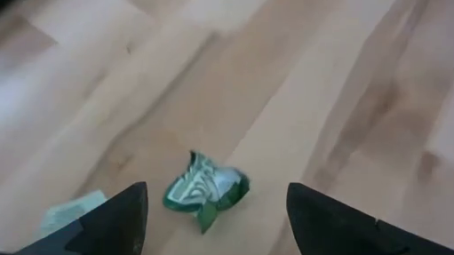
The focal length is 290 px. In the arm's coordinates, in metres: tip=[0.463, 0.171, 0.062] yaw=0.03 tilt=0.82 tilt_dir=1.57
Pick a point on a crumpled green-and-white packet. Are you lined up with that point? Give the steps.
Crumpled green-and-white packet: pixel (204, 188)
Where the gripper would land if it went straight down: (211, 216)
Error right in the picture ≈ -0.004 m
Error up in the picture ≈ 0.012 m
Picture right, in the arm's axes = (cos(yaw), sin(yaw)) = (cos(0.03), sin(0.03)) = (1.000, 0.030)
Picture up, in the arm's axes = (-sin(yaw), cos(yaw)) = (-0.030, 1.000)
Move = error right × picture right + error up × picture up = -0.004 × (1.000, 0.030) + 0.012 × (-0.030, 1.000) = (-0.004, 0.012) m
New position = tip + move = (0.463, 0.171) + (-0.004, 0.012) = (0.459, 0.183) m
Distance to move = √((-0.004)² + 0.012²) = 0.013 m
Lined up (within 0.02 m)? 0.013 < 0.02, so yes
